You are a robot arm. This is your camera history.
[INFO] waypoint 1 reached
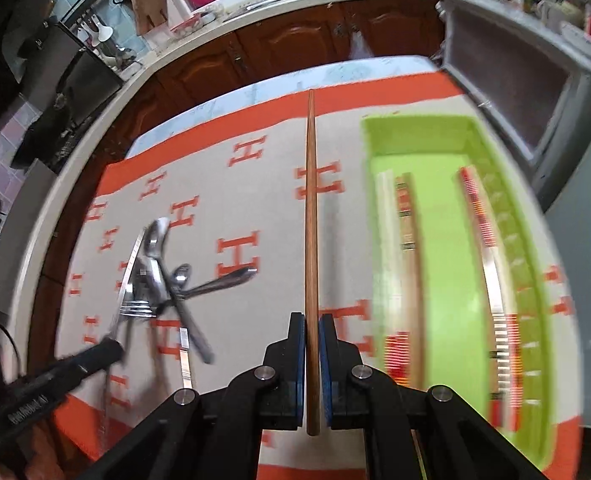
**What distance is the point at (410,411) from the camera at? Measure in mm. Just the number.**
58

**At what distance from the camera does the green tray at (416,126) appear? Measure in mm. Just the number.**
215

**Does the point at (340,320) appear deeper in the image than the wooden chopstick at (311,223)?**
yes

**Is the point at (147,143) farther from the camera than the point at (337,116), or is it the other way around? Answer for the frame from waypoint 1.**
point at (147,143)

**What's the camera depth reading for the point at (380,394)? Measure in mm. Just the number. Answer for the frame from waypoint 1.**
62

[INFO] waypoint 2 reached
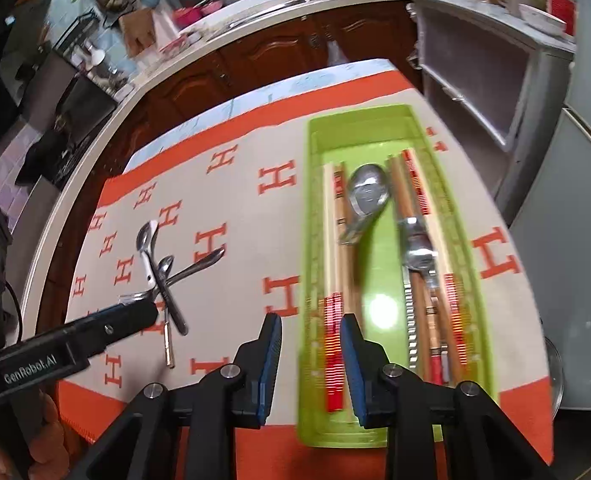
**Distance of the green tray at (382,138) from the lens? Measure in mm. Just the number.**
270

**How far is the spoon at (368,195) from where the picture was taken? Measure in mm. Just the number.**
220

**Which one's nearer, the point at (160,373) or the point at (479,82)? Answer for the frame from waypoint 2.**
point at (160,373)

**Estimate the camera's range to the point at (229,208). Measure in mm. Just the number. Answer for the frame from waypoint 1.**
275

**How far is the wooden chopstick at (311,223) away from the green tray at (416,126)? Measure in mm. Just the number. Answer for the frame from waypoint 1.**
168

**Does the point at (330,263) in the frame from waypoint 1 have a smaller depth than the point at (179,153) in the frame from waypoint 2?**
yes

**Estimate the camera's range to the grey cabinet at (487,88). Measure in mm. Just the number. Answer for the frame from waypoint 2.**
440

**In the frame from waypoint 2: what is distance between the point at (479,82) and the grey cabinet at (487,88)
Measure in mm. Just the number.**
39

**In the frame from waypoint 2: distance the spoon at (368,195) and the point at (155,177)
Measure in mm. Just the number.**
395

